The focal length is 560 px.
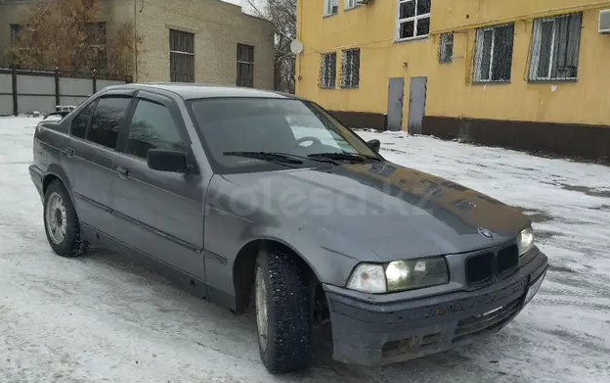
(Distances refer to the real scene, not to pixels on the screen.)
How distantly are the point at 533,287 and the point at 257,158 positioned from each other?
1797 mm

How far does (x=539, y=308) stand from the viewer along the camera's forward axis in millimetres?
3889

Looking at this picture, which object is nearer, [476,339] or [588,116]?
[476,339]

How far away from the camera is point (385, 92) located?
65.4 ft

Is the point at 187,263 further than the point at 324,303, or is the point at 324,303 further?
the point at 187,263

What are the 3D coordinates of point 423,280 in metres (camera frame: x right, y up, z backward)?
(0.55, -0.42, -2.58)

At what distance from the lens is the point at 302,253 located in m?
2.69

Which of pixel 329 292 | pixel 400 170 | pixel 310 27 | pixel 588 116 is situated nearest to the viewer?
pixel 329 292

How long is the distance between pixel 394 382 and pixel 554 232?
3.92 metres

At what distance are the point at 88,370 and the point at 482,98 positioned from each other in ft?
46.3

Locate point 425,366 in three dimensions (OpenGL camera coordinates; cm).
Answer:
(67, -97, -306)

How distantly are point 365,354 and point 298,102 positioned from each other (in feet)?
7.69

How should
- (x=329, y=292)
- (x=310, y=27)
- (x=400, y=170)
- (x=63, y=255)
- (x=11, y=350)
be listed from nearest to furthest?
(x=329, y=292) < (x=11, y=350) < (x=400, y=170) < (x=63, y=255) < (x=310, y=27)

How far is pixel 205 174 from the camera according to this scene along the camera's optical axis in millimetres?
3337

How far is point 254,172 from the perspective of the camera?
3.34 m

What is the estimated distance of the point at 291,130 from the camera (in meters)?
3.92

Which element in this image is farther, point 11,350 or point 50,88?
point 50,88

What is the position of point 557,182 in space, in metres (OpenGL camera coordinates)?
(4.31, 0.15, -9.41)

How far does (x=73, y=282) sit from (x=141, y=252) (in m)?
0.78

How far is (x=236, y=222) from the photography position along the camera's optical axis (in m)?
3.06

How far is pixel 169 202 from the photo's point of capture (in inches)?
138

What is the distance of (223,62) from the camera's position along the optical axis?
36.0m

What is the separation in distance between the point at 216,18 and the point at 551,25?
84.3 feet
